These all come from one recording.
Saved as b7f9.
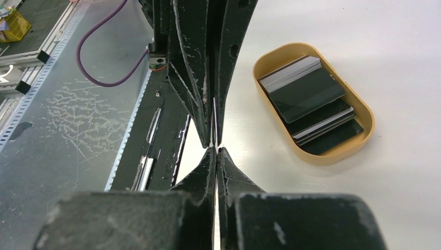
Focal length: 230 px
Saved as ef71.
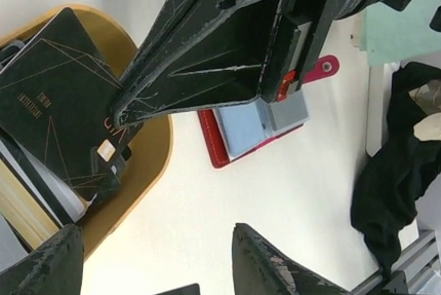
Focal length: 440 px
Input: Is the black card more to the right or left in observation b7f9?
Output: right
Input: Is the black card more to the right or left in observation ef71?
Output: left
